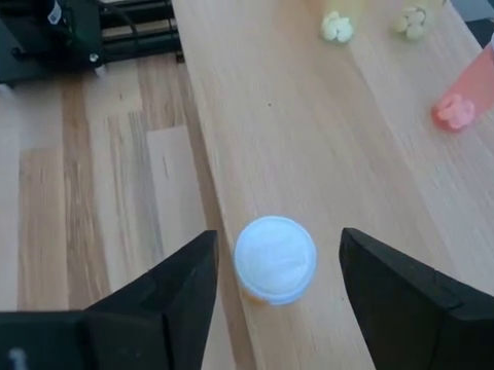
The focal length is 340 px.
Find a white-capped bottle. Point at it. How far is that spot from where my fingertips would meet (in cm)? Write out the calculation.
Where the fingertips would meet: at (281, 243), depth ~ 10.9 cm
White-capped bottle: at (275, 260), depth ~ 10.5 cm
Forward = object depth - fingertip depth = 10.5 - 10.9 = -0.4 cm
Right of the fingertips ~ -0.2 cm
Down from the fingertips ~ 0.5 cm
Distance = sqrt(forward**2 + right**2 + down**2) = sqrt((-0.4)**2 + (-0.2)**2 + 0.5**2) = 0.7 cm
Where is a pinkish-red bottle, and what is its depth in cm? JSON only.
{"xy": [492, 71], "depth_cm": 15.6}
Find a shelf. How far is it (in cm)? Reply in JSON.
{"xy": [348, 144], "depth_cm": 19.2}
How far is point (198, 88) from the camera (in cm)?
20.3
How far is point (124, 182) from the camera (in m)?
0.34
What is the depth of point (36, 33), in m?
0.34
